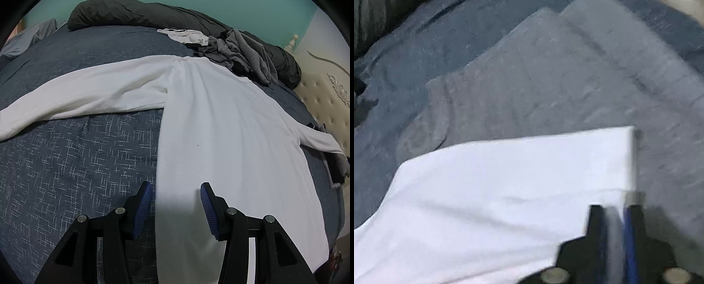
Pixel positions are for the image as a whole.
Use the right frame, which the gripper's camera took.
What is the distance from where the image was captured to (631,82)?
0.479 ft

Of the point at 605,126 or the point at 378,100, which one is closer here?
the point at 605,126

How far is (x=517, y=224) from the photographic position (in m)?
0.127

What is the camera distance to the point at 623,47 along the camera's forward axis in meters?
0.167

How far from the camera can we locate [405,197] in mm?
170

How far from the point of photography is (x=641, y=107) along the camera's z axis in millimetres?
136

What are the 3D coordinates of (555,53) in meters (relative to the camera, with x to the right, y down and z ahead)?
(0.015, -0.052, 0.181)

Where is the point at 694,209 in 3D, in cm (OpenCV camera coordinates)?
(5.9, 2.6, 10.2)

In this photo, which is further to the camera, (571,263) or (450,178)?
(450,178)

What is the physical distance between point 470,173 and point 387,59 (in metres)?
0.521

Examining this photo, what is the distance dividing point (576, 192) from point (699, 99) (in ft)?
0.232

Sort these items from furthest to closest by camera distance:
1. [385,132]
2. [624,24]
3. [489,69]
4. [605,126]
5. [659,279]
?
[385,132] > [489,69] > [624,24] > [605,126] > [659,279]

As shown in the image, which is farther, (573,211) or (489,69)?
(489,69)

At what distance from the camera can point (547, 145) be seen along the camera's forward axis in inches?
5.72

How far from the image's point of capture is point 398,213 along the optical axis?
0.546 ft

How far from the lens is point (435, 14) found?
0.559 m

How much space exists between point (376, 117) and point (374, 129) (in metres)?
0.025

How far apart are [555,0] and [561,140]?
0.336 meters

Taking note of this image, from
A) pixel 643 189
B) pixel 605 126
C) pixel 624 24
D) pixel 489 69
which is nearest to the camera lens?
pixel 643 189

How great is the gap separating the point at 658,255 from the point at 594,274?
18mm

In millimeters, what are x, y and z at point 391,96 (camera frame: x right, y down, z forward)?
(-227, -68, 475)

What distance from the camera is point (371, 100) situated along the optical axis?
1.674 feet

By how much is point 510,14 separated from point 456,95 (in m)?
0.267
